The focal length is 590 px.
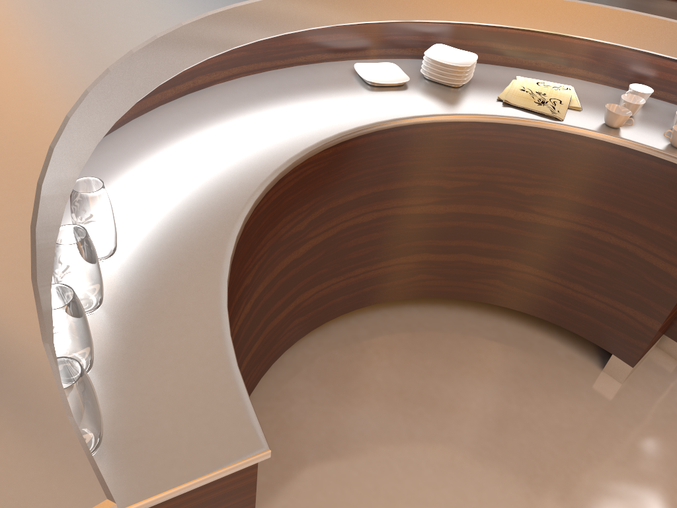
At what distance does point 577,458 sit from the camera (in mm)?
1788

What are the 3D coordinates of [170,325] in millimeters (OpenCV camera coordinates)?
(-264, 112, 920)

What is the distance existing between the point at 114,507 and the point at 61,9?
1045mm

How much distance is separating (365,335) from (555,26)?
116cm

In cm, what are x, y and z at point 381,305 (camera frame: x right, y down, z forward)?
(16, 20, 220)

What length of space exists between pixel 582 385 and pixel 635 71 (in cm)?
106

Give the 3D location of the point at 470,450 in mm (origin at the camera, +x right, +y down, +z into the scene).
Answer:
(397, 590, 1765)

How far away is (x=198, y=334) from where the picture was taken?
913 mm

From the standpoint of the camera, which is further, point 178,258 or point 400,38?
point 400,38

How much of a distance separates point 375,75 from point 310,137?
1.52ft

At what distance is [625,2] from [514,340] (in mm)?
1157

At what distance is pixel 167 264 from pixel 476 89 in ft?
3.89

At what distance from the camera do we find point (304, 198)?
59.4 inches

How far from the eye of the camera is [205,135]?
4.56ft

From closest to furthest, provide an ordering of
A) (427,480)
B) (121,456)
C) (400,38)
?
(121,456) → (427,480) → (400,38)

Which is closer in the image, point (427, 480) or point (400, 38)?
point (427, 480)

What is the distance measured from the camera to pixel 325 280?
183cm

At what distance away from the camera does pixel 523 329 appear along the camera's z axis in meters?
2.20

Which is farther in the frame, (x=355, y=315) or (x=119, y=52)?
(x=355, y=315)

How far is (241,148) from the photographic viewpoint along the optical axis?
136 cm

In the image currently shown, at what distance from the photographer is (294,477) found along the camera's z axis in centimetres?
163

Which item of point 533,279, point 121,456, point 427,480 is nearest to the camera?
point 121,456

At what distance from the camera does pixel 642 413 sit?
1.96 m
